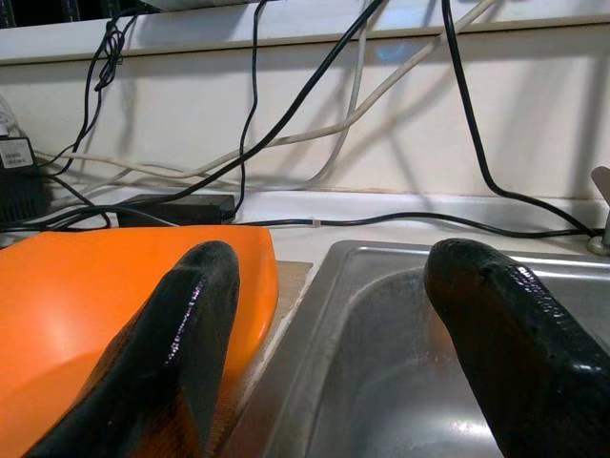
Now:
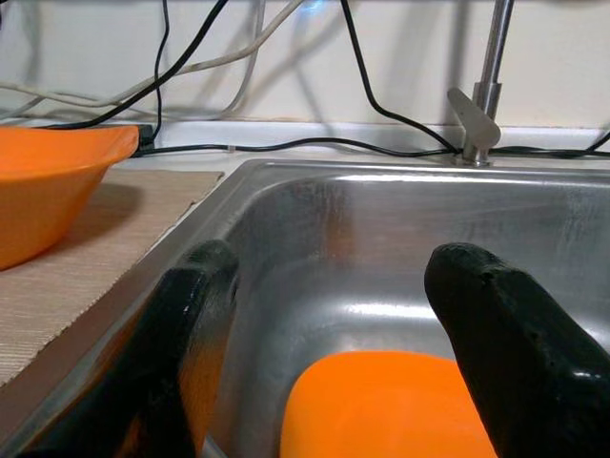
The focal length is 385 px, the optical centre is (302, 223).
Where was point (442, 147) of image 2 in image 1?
[572, 227]
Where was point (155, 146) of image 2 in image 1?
[236, 219]
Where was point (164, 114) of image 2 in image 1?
[247, 185]
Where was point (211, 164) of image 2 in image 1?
[294, 241]
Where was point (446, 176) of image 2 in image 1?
[585, 273]
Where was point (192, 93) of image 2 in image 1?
[275, 161]
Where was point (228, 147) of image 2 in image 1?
[313, 222]
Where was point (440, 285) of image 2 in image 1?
on the gripper
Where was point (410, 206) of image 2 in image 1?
hidden
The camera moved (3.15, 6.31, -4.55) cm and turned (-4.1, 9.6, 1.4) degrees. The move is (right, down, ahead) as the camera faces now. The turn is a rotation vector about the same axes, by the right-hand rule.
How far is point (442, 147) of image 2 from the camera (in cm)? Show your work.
Same point in image 1: (572, 227)
Lens distortion: small
Without the rotation = (572, 227) rotated by (4.1, -9.6, -1.4) degrees = (485, 195)
Disparity in y = 195 - 147 = 48 px
Pixels from centre = 195 - 223 = -28 px
Depth = (focal length * move down - pixels from centre * move ahead) / disparity = (385 * 6.31 - (-28) * (-4.55)) / 48 = (2429.35 - 127.4) / 48 = 2301.95 / 48 = 48.0 cm
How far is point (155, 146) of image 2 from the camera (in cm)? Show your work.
Same point in image 1: (236, 219)
Lens distortion: small
Without the rotation = (236, 219) rotated by (4.1, -9.6, -1.4) degrees = (166, 193)
Disparity in y = 193 - 146 = 47 px
Pixels from centre = 193 - 223 = -30 px
Depth = (focal length * move down - pixels from centre * move ahead) / disparity = (385 * 6.31 - (-30) * (-4.55)) / 47 = (2429.35 - 136.5) / 47 = 2292.85 / 47 = 48.8 cm
